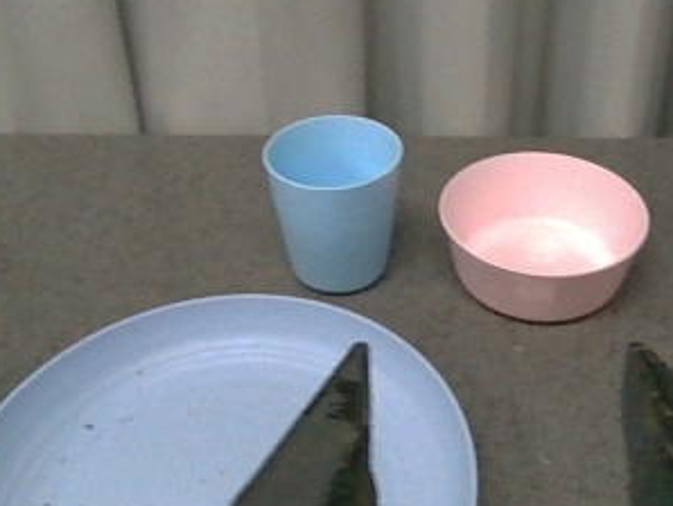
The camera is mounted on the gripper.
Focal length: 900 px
Q1. Depth to the point at 14,16, please.
A1. About 627mm from the camera.

Q2. I need to know which is nearer the camera, the point at 357,32 or the point at 299,312.
A2. Closer: the point at 299,312

Q3. Which one is deeper in the image, the point at 412,346 or the point at 249,50?
A3. The point at 249,50 is further away.

Q4. Estimate the camera's range to the point at 303,16.
A4. That's 618mm.

Q5. I need the actual distance from the point at 299,312 to the point at 357,32, not the on-screen one.
A5. Approximately 252mm.

Q6. What is the Euclidean distance between the point at 14,16 and the point at 303,16?
A6. About 200mm apart.

Q7. how far apart the point at 412,346 and the point at 249,50
A7. Close to 265mm.

